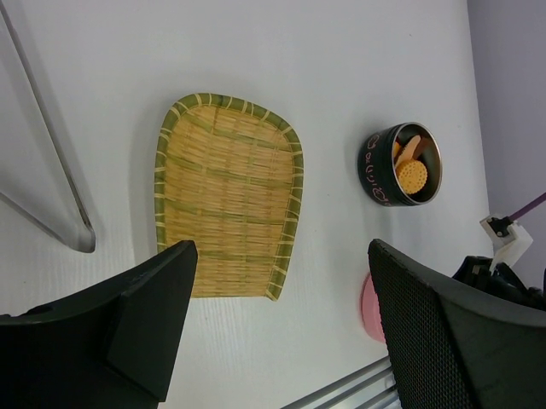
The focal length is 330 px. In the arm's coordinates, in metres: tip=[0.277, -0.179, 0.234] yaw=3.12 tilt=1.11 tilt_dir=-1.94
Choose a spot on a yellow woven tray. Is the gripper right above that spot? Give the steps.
Yellow woven tray: at (228, 187)
Where the gripper would land: (158, 248)
Offset right in the picture ≈ 0.071 m
Offset up in the picture ≈ 0.066 m
Picture right, in the arm's axes = (cos(yaw), sin(yaw)) = (cos(3.12), sin(3.12)) = (-1.000, 0.022)
Picture up, in the arm's axes = (-sin(yaw), cos(yaw)) = (-0.022, -1.000)
Move = offset right × picture right + offset up × picture up = 0.071 × (-1.000, 0.022) + 0.066 × (-0.022, -1.000) = (-0.072, -0.064) m
Goal = tip + move = (0.277, -0.179) + (-0.072, -0.064) = (0.205, -0.243) m
Distance to move = √((-0.072)² + (-0.064)²) = 0.096 m
Lined up (within 0.02 m)? 0.096 ≥ 0.02, so no
